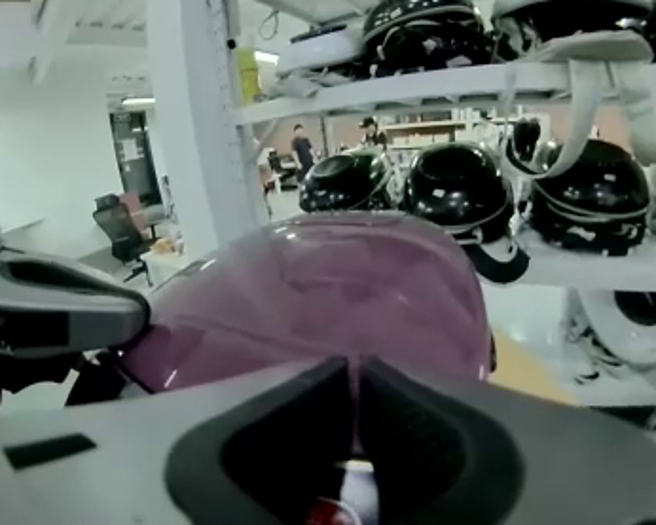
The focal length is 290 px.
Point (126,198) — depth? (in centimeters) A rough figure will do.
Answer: approximately 357 centimeters
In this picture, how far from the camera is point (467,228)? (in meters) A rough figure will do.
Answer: approximately 0.63 meters
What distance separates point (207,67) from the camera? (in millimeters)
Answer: approximately 713 millimeters
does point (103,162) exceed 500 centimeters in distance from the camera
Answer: no
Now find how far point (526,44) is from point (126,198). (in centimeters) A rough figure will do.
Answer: approximately 457 centimeters
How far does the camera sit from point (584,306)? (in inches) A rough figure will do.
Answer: approximately 27 inches
